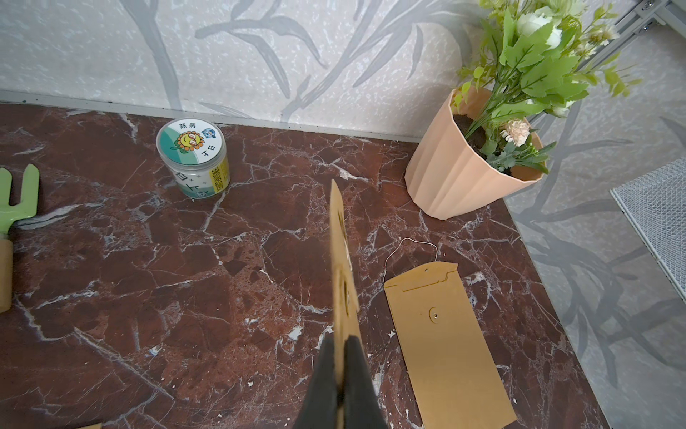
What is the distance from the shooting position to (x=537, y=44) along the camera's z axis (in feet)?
1.018

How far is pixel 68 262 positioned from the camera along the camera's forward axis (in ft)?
1.010

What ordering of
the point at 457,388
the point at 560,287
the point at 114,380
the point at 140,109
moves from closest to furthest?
the point at 114,380 → the point at 457,388 → the point at 140,109 → the point at 560,287

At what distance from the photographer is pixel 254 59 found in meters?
0.419

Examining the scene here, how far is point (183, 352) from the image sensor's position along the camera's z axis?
12.01 inches

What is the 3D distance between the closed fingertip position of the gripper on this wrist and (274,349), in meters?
0.288

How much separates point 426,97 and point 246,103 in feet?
1.295

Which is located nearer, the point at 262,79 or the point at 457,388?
the point at 457,388

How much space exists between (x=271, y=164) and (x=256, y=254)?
16.8cm

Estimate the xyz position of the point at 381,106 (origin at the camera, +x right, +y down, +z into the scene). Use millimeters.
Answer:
(92, -231, 555)

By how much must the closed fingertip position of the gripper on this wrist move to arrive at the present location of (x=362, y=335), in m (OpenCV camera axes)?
(0.033, 0.131, 0.285)

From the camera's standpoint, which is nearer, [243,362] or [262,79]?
[243,362]

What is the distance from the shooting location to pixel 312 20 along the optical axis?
38.6cm

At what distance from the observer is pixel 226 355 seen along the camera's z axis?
317mm

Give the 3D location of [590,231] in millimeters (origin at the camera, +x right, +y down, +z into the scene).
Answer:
(548, 38, 527)

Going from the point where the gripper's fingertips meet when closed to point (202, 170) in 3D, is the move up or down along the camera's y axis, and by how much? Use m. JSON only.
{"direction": "up", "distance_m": 0.107}

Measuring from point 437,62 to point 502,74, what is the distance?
156 mm

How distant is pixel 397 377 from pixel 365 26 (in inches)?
21.12

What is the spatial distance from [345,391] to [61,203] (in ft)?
1.561

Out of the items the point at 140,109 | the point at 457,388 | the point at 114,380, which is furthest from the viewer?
the point at 140,109

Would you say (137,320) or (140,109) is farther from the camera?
(140,109)

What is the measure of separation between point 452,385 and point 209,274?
41.4 centimetres

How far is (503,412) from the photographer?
0.394 m

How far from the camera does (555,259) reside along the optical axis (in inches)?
23.17

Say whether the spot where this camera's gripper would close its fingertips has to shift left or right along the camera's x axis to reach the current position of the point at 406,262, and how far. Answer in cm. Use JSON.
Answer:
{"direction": "right", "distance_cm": 12.4}

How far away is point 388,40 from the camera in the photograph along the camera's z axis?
1.427 ft

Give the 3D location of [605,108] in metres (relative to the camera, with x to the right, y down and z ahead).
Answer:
(0.554, -0.207, 0.504)
